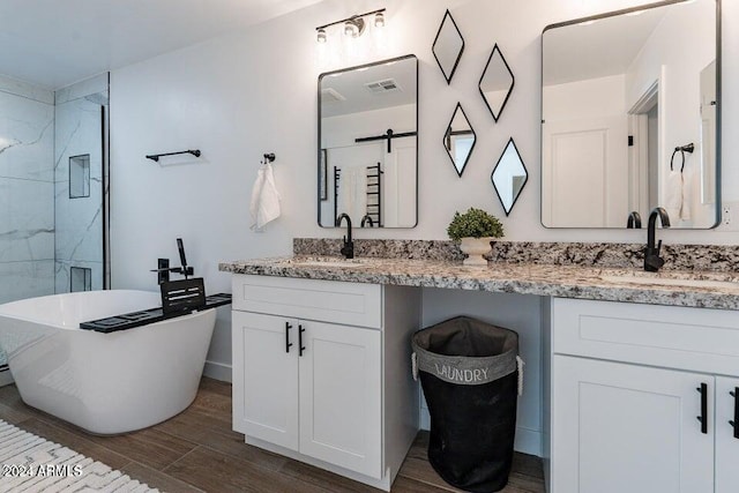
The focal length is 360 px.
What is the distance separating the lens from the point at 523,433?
5.57ft

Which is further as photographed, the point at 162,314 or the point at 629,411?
the point at 162,314

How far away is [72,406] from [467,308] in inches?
80.4

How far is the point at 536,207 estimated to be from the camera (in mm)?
1656

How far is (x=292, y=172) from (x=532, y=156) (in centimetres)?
135

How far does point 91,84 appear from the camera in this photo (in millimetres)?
3059

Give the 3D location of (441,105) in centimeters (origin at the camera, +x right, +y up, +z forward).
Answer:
(36, 71, 181)

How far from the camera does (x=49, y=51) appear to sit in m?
2.63

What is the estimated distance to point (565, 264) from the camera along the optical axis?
5.18ft

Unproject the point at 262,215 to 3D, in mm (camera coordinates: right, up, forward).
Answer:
(-647, 189, 2193)

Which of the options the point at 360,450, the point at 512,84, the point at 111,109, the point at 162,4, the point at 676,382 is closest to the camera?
the point at 676,382

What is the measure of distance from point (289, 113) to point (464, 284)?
161 cm

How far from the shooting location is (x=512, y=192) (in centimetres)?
169

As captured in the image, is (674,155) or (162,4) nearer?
(674,155)

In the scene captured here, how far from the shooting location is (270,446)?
66.0 inches

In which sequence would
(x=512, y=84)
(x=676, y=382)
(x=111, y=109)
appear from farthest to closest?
1. (x=111, y=109)
2. (x=512, y=84)
3. (x=676, y=382)

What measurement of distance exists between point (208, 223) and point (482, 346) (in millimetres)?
1961

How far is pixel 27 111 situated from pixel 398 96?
3358 millimetres

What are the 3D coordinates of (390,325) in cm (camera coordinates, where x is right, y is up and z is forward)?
(9, -31, 144)

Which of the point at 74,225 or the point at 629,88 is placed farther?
the point at 74,225

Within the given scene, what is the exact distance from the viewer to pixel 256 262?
171 cm

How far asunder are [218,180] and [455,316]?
1.80 metres

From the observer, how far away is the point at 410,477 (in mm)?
1517
